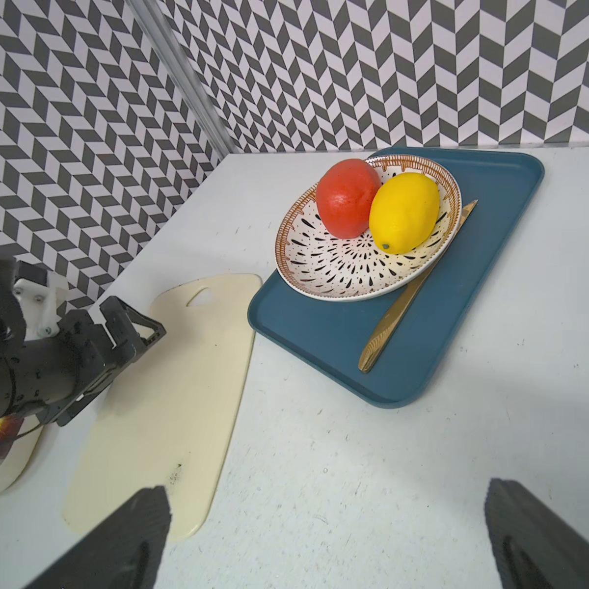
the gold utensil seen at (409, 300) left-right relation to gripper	Right.
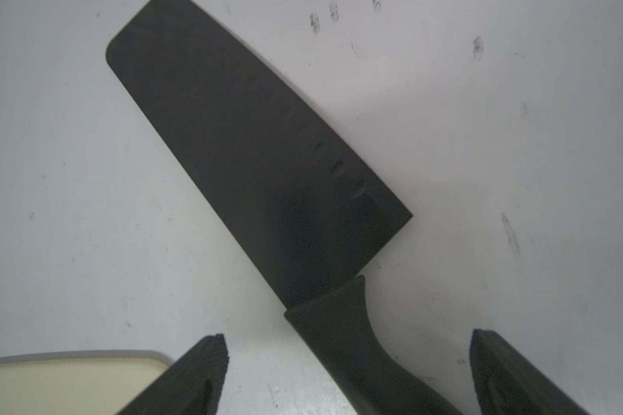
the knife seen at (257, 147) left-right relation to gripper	Left.
